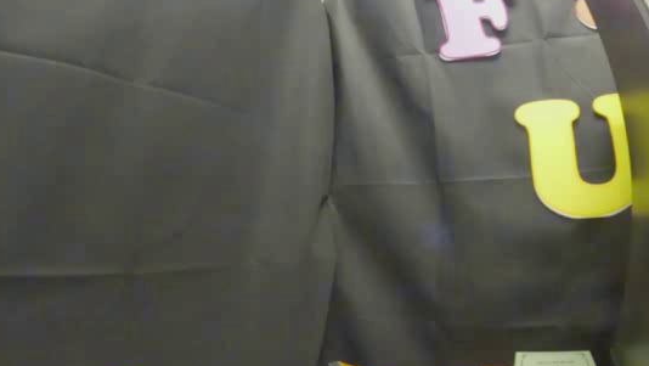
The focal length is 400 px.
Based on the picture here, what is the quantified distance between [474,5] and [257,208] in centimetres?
87.7

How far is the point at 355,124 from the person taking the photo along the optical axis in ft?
3.475

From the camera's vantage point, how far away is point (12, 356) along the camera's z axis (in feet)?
1.186

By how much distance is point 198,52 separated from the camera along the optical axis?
0.731m

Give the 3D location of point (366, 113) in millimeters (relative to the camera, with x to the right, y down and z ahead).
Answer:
(119, -212, 1046)

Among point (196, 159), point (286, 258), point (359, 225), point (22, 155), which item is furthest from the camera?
point (359, 225)

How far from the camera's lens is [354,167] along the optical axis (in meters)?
1.032

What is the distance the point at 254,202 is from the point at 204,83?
11.86 inches

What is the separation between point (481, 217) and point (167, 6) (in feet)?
2.850

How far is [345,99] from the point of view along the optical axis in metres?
1.085

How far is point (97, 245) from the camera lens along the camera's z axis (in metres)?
0.509

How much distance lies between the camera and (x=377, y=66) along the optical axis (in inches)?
41.89

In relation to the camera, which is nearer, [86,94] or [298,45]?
[86,94]

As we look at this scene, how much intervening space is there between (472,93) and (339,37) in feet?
1.519

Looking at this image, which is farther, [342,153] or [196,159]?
[342,153]

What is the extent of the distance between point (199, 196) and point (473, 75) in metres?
0.755

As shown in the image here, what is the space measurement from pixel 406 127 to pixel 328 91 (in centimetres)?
27.1

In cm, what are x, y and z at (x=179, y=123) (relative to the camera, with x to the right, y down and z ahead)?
(-26.5, -12.7, 67.3)

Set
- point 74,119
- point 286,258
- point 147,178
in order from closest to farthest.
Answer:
point 74,119
point 147,178
point 286,258

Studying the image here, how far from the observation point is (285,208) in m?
0.887

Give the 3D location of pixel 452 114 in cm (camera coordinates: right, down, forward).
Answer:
(33.4, -19.2, 94.8)

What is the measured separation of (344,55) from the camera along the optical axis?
1.117 metres

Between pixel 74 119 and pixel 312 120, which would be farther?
pixel 312 120
